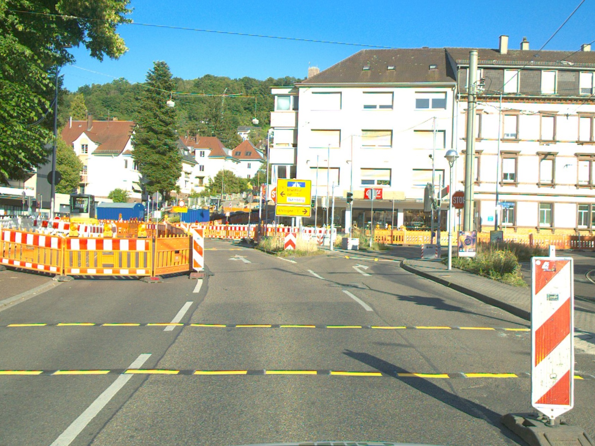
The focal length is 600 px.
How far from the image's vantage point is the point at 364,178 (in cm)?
4893

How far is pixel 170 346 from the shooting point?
7342 millimetres

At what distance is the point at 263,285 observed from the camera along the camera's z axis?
1456cm

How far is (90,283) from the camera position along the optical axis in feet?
48.3

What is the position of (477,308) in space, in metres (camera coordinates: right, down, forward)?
(3.35, 1.51, 11.09)

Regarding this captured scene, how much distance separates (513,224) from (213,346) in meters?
43.9

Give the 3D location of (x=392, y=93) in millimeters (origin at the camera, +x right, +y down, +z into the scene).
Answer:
(7759, -10049, 48627)

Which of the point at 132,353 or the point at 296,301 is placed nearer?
the point at 132,353

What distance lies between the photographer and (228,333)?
8.26 m

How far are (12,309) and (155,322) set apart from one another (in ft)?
10.4

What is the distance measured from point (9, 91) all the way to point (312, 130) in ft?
115

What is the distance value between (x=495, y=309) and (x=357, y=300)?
8.57 feet

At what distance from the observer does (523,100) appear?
47.1 metres

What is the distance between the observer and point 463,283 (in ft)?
48.3

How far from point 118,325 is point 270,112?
43.4m

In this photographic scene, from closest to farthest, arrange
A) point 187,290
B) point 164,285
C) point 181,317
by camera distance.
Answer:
point 181,317, point 187,290, point 164,285

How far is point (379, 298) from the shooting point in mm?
12190

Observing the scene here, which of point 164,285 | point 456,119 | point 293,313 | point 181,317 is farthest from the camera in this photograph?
point 456,119

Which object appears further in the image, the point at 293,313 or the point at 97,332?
the point at 293,313

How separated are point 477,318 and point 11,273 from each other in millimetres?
11813

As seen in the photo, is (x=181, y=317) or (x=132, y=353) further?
(x=181, y=317)

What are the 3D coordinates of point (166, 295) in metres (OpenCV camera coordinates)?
(-2.68, 1.42, 12.41)

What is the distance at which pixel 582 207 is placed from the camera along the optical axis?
2069 inches
